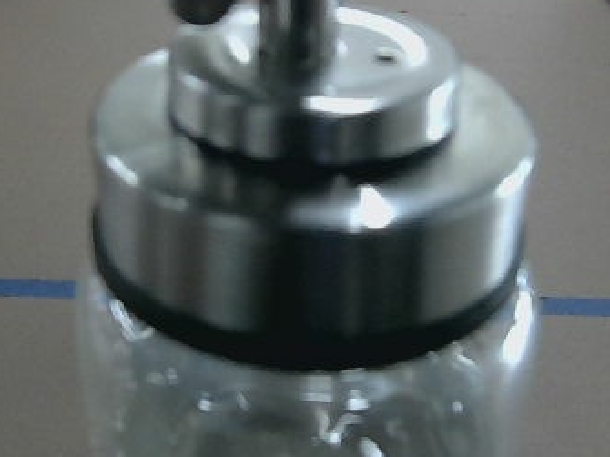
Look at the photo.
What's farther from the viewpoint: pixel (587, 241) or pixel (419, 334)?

Pixel (587, 241).

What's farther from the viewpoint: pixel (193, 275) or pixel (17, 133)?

Pixel (17, 133).

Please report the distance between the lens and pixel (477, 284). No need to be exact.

6 inches.

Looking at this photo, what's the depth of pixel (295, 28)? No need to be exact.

6 inches.

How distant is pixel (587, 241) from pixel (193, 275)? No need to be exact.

11 inches.

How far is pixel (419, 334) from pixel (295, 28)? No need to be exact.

2 inches.

